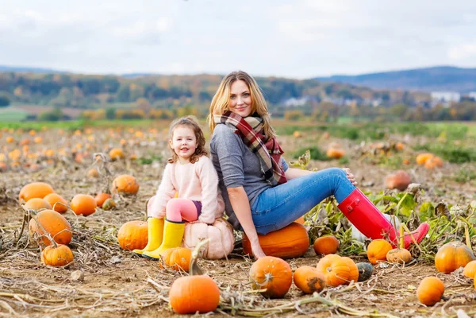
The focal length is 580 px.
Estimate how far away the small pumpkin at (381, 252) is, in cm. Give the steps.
Endpoints: (366, 249), (392, 249)
Physical size ≈ 19.2 cm
Size in pixels = 392 − 366 = 26 px
Distance from the camera = focal length × physical size ÷ size in pixels = 580 × 19.2 ÷ 26 = 428.3 cm
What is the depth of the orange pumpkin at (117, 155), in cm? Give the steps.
Endpoints: (108, 154), (124, 154)
Physical size ≈ 29.0 cm
Size in pixels = 124 − 108 = 16 px
Distance from the camera = focal length × physical size ÷ size in pixels = 580 × 29.0 ÷ 16 = 1051.2 cm
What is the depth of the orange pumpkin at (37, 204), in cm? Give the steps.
Endpoints: (24, 204), (51, 207)
Physical size ≈ 25.7 cm
Size in pixels = √((51 − 24)² + (207 − 204)²) = 27 px
Distance from the camera = focal length × physical size ÷ size in pixels = 580 × 25.7 ÷ 27 = 552.1 cm
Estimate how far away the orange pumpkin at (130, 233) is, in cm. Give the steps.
Endpoints: (117, 235), (147, 235)
Physical size ≈ 24.8 cm
Size in pixels = 147 − 117 = 30 px
Distance from the camera = focal length × physical size ÷ size in pixels = 580 × 24.8 ÷ 30 = 479.5 cm
